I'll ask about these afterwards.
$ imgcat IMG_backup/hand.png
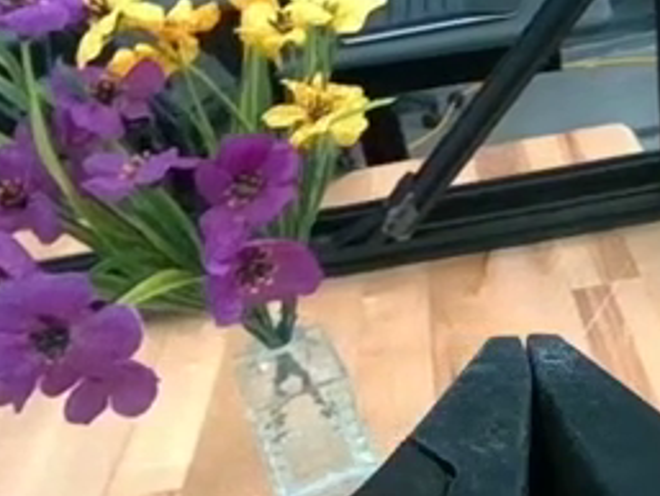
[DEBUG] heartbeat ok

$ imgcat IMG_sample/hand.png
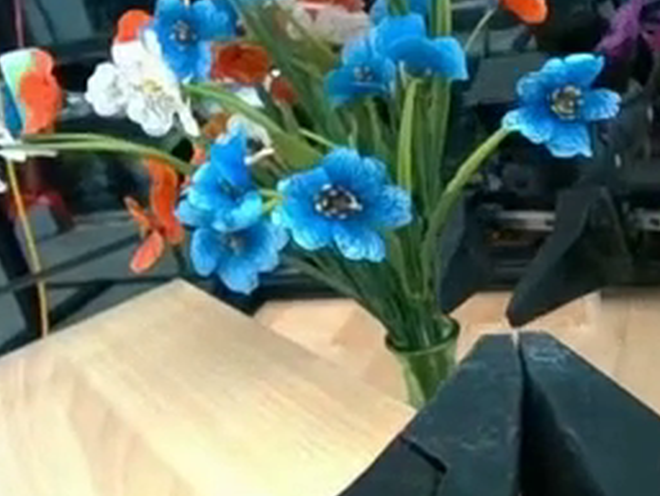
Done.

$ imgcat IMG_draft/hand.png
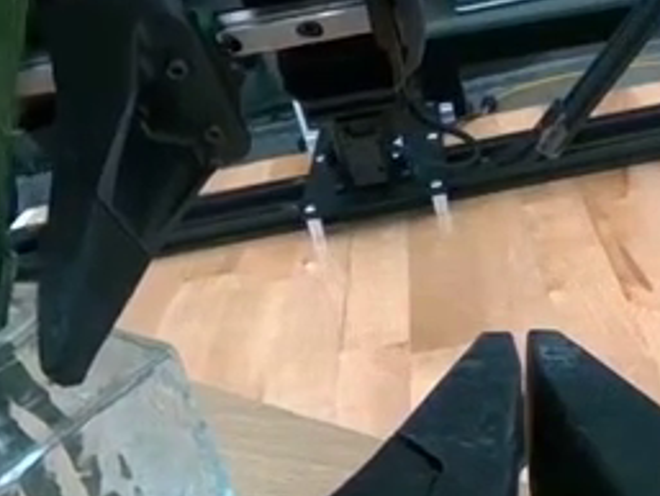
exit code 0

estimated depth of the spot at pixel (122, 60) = 19.0 cm.
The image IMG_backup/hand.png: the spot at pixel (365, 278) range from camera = 60.3 cm.
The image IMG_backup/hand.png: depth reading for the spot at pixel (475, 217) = 60.7 cm.
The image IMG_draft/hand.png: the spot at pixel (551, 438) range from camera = 8.5 cm.
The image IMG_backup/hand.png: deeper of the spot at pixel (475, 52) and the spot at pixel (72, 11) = The spot at pixel (475, 52).
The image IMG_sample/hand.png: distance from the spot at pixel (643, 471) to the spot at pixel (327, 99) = 26.3 cm.
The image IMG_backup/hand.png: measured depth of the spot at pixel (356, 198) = 67.7 cm.
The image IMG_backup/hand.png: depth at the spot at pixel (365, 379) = 50.9 cm.
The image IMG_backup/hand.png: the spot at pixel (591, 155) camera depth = 66.8 cm.
